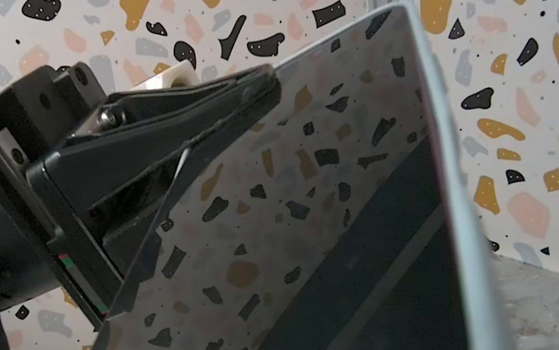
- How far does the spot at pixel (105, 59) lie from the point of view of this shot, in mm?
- Somewhere near 631 millimetres.
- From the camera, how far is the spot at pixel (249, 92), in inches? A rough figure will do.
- 6 inches.
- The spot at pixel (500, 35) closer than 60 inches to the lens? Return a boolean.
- True
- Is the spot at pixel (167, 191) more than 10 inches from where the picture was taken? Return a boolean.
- False
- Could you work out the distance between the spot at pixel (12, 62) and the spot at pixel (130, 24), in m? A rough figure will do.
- Straight line: 0.17 metres.
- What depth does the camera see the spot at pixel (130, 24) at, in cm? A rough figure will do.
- Close to 65 centimetres.
